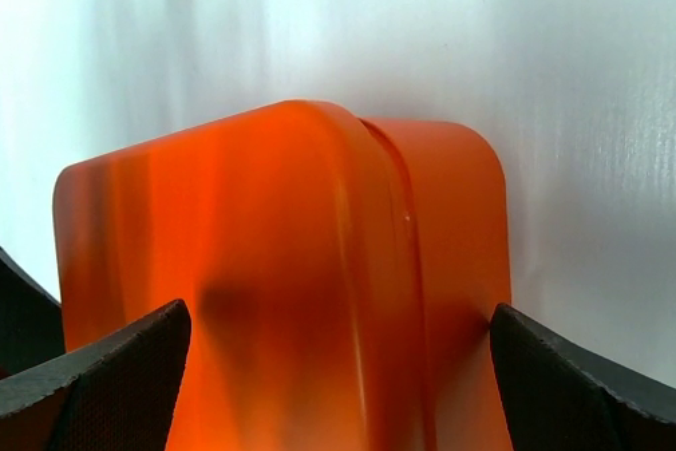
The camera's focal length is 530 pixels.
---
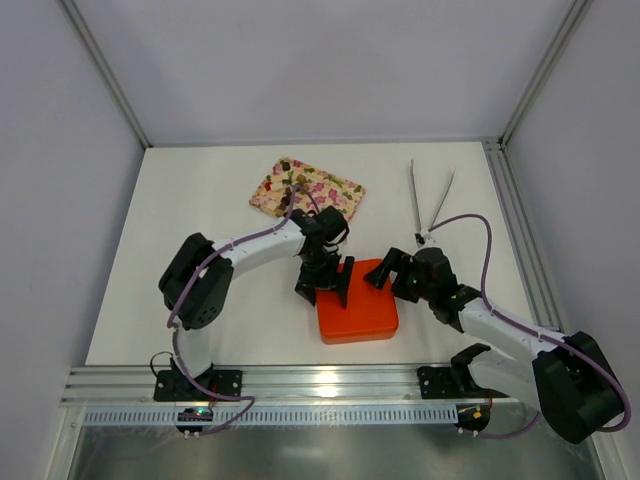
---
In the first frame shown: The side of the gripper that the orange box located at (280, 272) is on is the left.
